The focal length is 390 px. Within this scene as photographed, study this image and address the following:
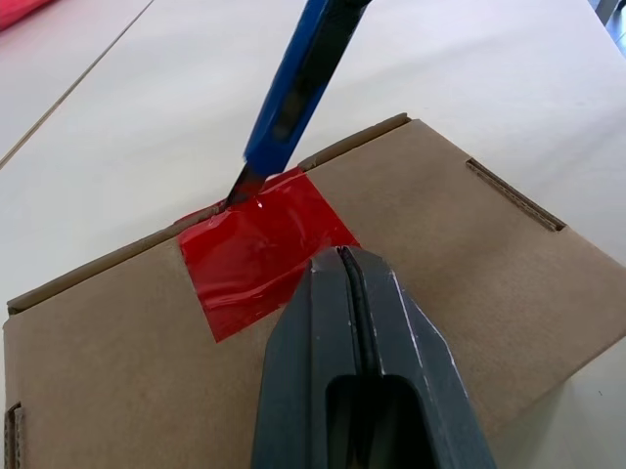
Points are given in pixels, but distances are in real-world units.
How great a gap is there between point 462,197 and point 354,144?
0.043 meters

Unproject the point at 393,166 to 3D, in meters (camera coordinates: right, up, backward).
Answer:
(0.028, 0.024, -0.133)

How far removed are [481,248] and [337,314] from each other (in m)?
0.062

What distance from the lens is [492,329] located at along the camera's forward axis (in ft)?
0.305

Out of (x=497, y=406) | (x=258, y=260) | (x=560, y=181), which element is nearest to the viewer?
(x=497, y=406)

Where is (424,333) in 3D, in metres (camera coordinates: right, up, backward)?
(0.019, -0.016, -0.065)

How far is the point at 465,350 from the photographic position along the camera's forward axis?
0.090 m

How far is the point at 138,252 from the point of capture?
12.1cm

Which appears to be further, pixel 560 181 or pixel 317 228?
pixel 560 181

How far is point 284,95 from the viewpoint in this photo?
0.310 feet

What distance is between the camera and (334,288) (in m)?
0.072

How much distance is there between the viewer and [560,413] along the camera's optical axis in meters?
0.111

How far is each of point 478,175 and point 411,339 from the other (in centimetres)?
8.3

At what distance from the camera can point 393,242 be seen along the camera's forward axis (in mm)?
113

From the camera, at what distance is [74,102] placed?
27.8cm

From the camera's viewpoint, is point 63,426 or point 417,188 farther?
point 417,188

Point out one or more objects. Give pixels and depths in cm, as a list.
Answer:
- red tape (259,244): 11.6 cm

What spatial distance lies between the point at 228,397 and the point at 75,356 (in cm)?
4.3
